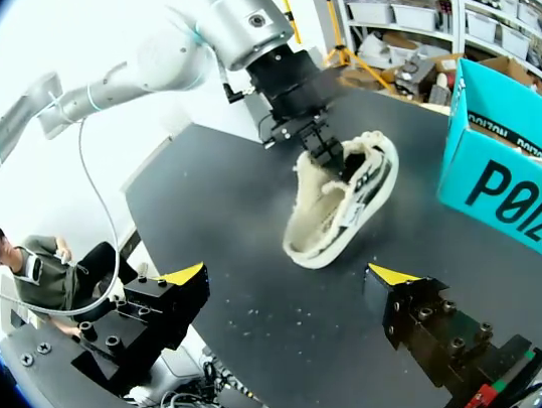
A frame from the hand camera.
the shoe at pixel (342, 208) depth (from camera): 25.6 cm
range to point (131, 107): 112.6 cm
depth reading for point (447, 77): 103.3 cm
